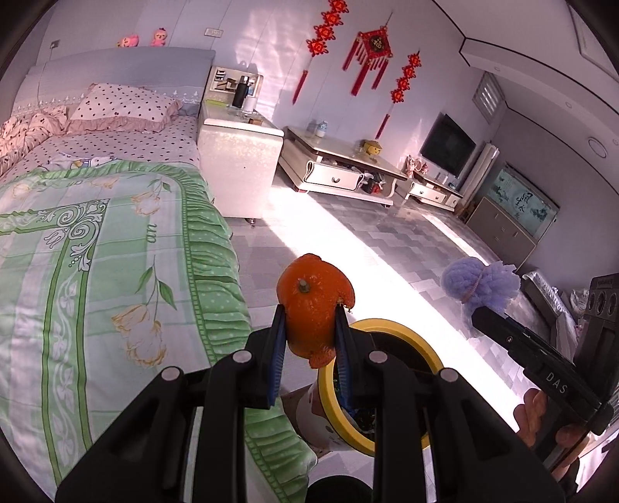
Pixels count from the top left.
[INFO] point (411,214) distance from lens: 2.93 m.
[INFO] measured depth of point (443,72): 2.29 m.
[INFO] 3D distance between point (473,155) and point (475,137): 0.44 m.
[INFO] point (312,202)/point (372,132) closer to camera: Point (312,202).
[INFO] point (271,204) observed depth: 1.77 m.
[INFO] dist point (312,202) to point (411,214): 1.59 m.
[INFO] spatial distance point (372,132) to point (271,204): 1.83 m.
